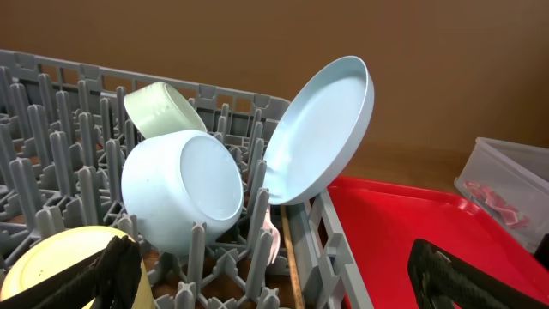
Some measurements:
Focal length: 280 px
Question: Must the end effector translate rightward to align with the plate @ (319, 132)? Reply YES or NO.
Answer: YES

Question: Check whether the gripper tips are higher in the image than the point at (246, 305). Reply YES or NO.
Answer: YES

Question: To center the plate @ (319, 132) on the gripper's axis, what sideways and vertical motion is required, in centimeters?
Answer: right 5.4 centimetres; down 5.2 centimetres

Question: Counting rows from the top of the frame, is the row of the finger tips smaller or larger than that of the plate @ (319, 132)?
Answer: larger

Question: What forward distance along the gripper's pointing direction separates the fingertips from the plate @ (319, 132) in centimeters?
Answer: approximately 24.4 centimetres

